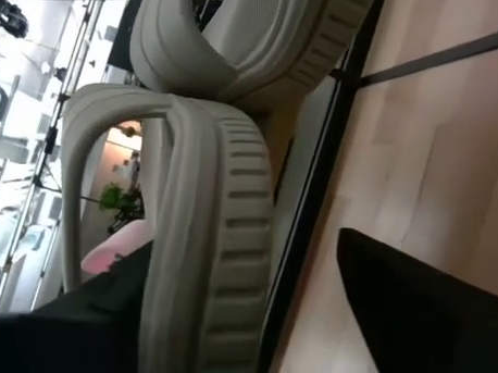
The straight-line distance between the gripper tips and the ribbed grey sole located at 207,255 is 40 mm.
